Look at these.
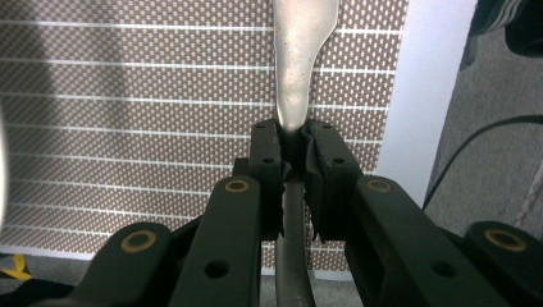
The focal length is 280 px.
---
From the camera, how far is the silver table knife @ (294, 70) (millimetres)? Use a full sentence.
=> Seen from the camera, the silver table knife @ (294, 70) lies at a depth of 106 mm.
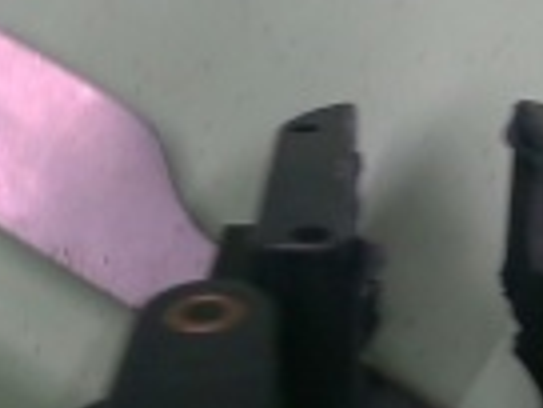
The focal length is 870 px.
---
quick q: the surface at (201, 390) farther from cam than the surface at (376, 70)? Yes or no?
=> no
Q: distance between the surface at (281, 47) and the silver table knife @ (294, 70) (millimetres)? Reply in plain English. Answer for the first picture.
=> Straight-line distance, the surface at (281, 47) to the silver table knife @ (294, 70): 10 mm.
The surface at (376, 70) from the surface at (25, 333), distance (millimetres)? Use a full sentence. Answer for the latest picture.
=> The actual distance between the surface at (376, 70) and the surface at (25, 333) is close to 59 mm.
